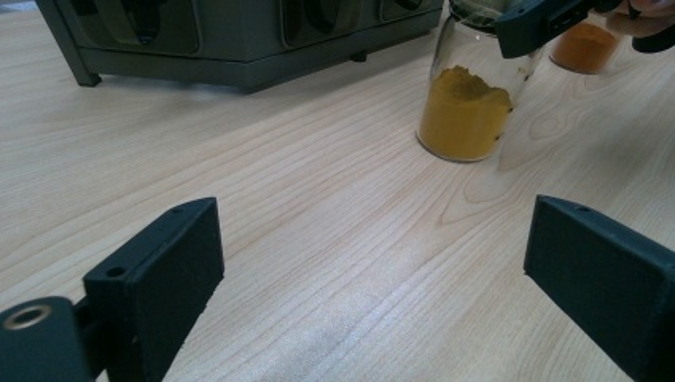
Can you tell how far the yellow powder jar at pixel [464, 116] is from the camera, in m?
0.203 m.
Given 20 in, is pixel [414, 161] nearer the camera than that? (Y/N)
Y.
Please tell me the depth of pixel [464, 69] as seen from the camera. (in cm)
18.8 cm.
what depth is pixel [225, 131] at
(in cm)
23.9 cm.
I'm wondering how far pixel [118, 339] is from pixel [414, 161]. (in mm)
196 mm.
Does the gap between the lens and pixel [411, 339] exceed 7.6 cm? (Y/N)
Y.
